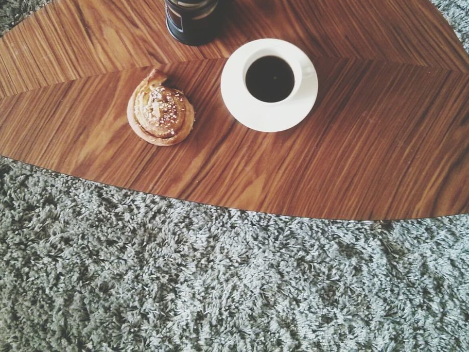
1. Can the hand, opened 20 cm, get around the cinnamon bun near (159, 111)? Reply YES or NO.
YES
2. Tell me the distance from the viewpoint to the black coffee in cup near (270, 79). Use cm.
The black coffee in cup near (270, 79) sits about 90.4 cm away.
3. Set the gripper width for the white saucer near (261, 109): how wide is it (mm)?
About 151 mm.
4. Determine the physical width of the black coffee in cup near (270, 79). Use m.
That'd be about 0.072 m.
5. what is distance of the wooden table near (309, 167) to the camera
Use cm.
The depth is 96.5 cm.
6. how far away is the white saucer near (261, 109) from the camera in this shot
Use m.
Somewhere near 0.895 m.
